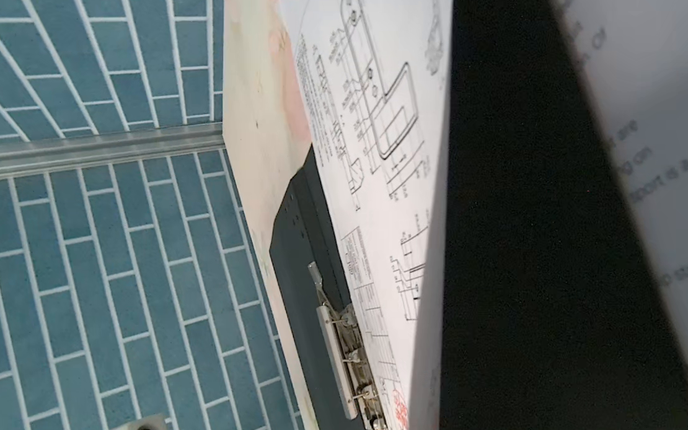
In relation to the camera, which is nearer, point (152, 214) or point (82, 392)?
point (82, 392)

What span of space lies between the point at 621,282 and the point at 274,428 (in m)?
0.686

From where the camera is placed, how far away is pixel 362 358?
26.1cm

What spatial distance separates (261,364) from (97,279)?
10.53 inches

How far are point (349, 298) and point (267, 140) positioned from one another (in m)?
0.206

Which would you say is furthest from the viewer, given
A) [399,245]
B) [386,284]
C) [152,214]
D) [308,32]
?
[152,214]

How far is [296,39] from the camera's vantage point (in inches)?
11.11

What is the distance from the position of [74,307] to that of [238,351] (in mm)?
234

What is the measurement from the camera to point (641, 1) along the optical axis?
8.0 cm

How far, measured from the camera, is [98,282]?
0.675m

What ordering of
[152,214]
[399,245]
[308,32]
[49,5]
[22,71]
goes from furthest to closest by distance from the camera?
[152,214]
[22,71]
[49,5]
[308,32]
[399,245]

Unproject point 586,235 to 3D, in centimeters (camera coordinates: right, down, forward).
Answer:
(6.0, 0.5, 9.6)

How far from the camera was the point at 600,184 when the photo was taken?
93 millimetres

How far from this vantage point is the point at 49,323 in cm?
64.4

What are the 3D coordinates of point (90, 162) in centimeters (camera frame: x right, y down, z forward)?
(-38.0, -6.9, 71.7)

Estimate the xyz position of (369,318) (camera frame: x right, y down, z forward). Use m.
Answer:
(0.016, 0.059, 0.247)

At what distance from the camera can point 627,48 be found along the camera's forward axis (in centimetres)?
8.3

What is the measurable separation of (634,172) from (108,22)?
56.7 cm

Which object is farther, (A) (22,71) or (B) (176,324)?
(B) (176,324)

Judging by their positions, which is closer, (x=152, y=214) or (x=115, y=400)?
(x=115, y=400)

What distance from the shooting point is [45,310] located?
2.125 feet

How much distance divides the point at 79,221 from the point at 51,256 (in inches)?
2.32

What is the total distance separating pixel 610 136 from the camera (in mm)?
89
